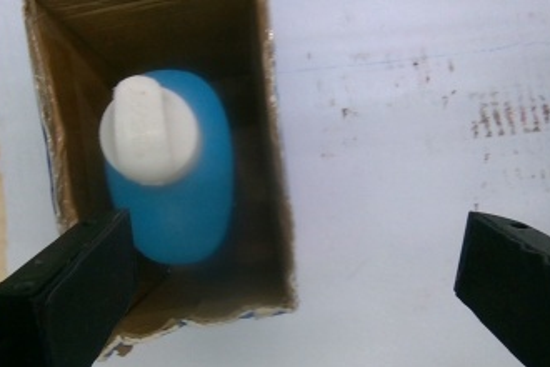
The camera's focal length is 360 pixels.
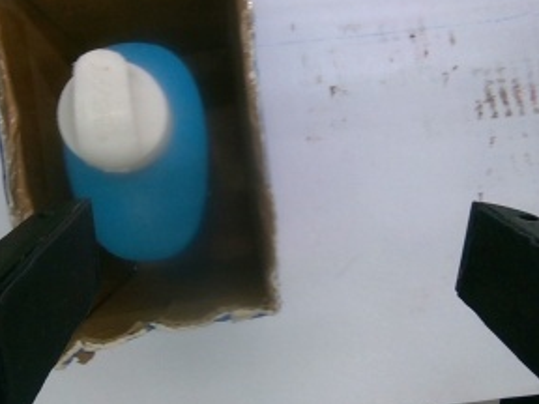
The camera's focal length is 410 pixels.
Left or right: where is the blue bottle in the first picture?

left

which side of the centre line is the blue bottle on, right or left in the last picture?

left

